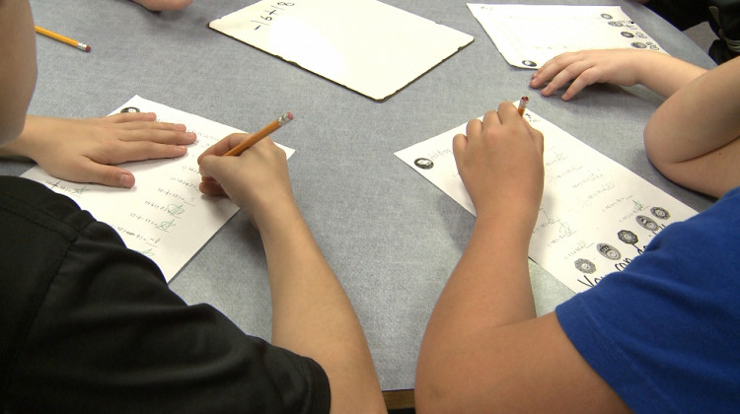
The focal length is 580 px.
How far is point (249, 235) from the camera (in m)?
0.547
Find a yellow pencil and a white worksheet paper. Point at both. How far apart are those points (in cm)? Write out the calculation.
Yellow pencil: at (259, 134), depth ≈ 55.5 cm
White worksheet paper: at (570, 203), depth ≈ 59.4 cm
Difference across the image ≈ 31.8 cm
Depth difference = 59.4 − 55.5 = 3.9 cm
Straight-line distance = √(difference across the image² + depth difference²) = √(31.8² + 3.9²) = 32.0 cm
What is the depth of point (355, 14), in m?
0.845
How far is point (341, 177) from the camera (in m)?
0.606
